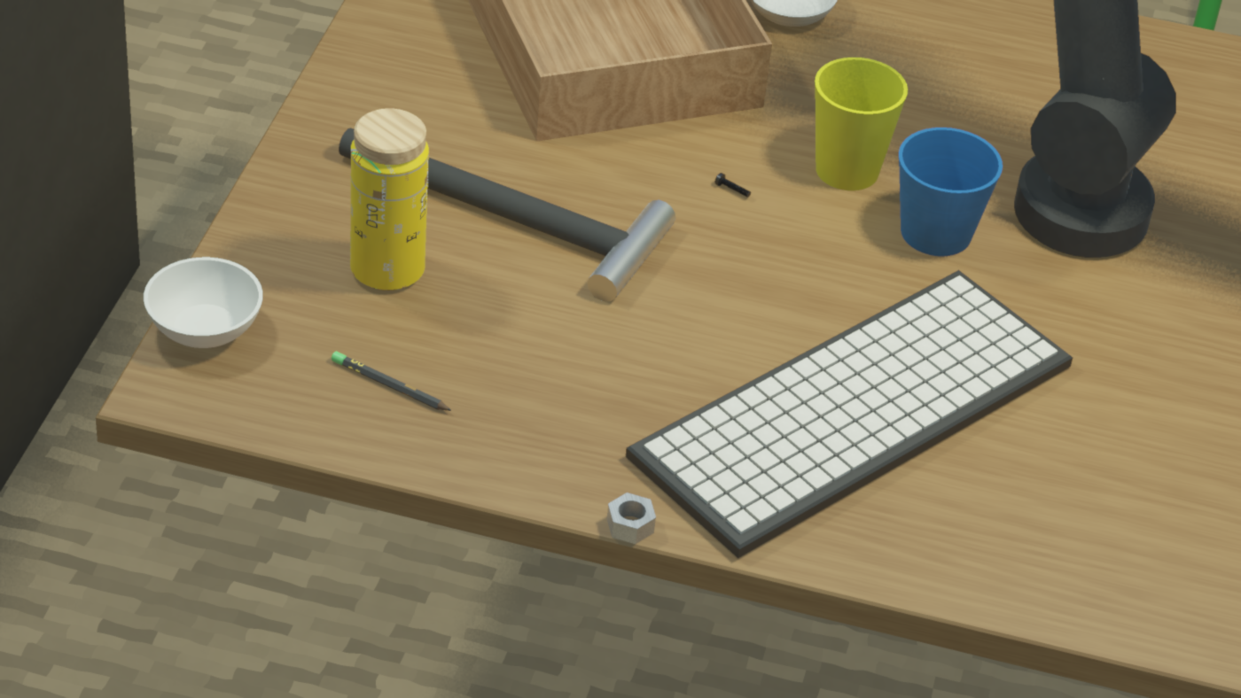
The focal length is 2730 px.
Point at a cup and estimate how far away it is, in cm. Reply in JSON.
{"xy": [855, 120], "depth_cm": 227.6}
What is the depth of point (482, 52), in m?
2.447
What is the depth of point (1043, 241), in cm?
229.9
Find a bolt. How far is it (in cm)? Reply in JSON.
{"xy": [730, 184], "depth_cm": 232.2}
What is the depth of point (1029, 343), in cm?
218.7
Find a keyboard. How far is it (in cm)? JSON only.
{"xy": [846, 412], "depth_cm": 211.4}
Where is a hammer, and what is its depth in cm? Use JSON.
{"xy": [557, 221], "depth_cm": 224.8}
